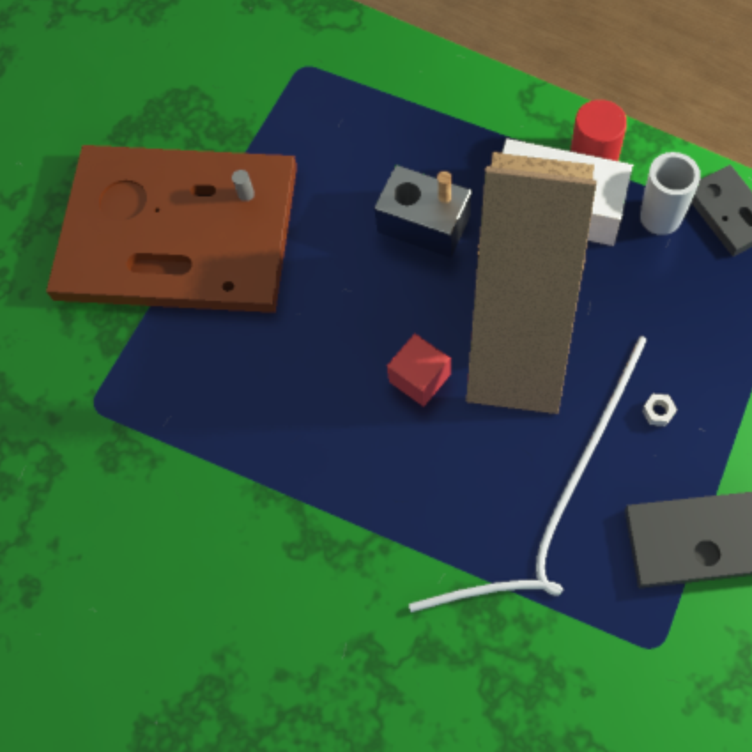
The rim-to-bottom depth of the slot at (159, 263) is 0.011 metres.
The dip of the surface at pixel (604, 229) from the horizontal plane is 90°.
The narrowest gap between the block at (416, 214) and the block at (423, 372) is 0.081 metres.
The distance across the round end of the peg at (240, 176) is 0.012 metres.
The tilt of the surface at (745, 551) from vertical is 90°.
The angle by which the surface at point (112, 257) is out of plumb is 90°.
